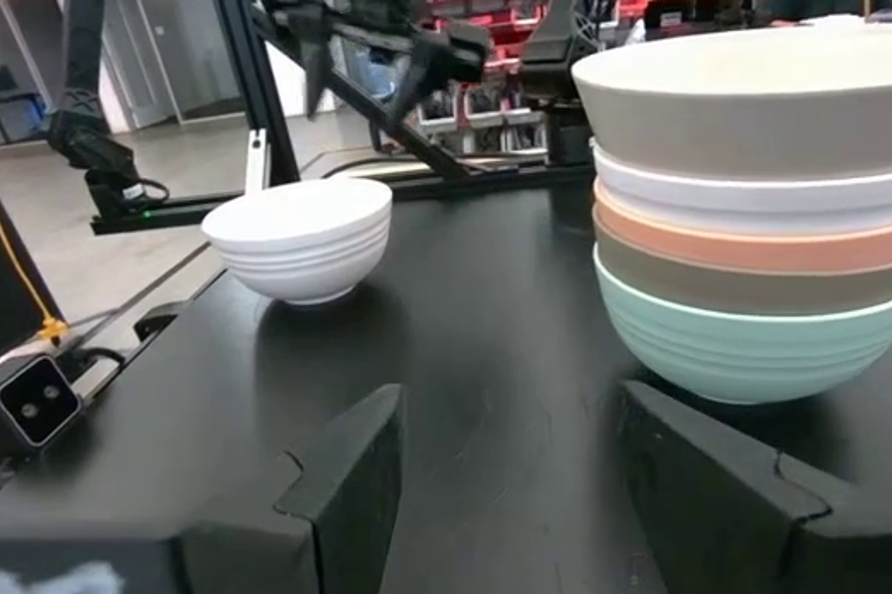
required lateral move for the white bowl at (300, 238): left
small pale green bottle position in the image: No small pale green bottle in view
